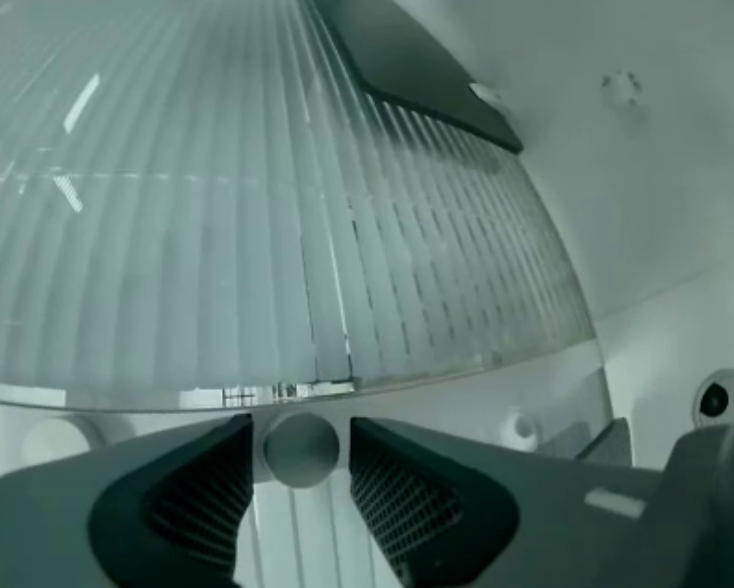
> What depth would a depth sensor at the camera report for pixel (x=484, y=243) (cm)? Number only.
26
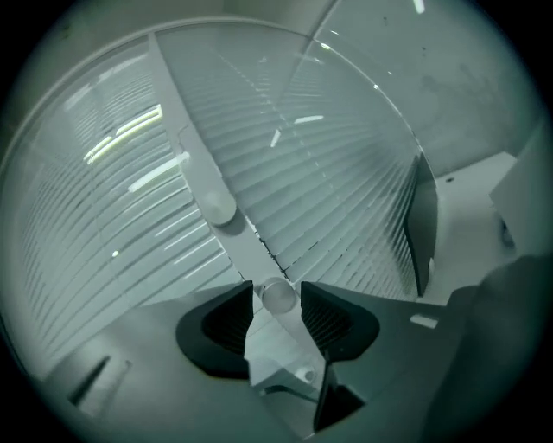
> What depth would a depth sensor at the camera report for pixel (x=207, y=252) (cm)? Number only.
13
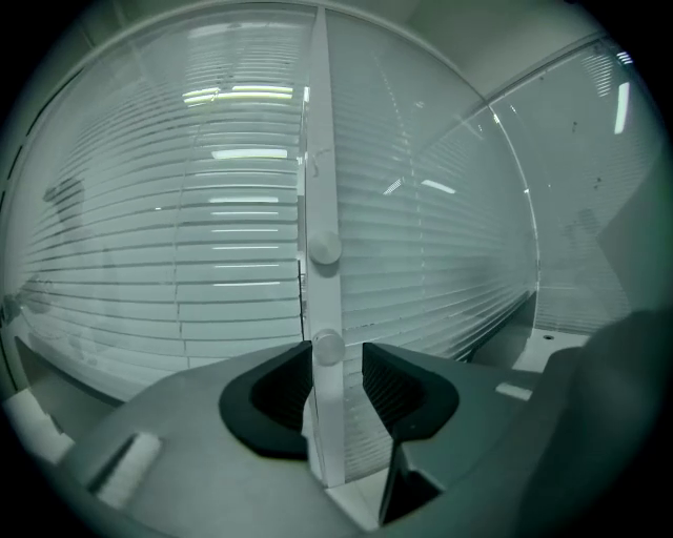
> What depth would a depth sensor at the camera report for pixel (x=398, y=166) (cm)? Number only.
22
